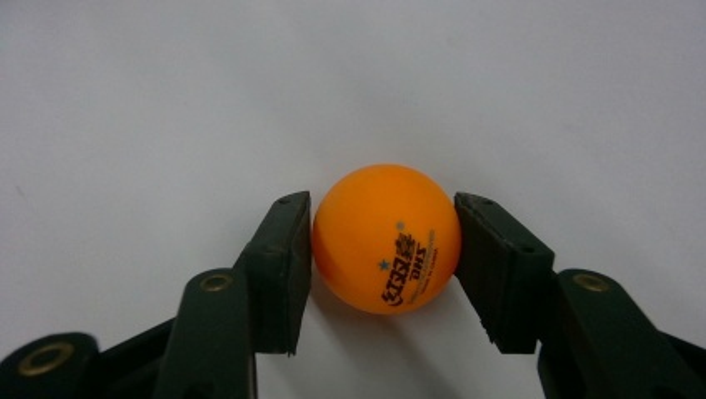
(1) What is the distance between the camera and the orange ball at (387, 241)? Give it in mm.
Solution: Roughly 73 millimeters from the viewpoint.
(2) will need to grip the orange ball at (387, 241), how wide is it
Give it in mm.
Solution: About 33 millimeters, judging by the image.
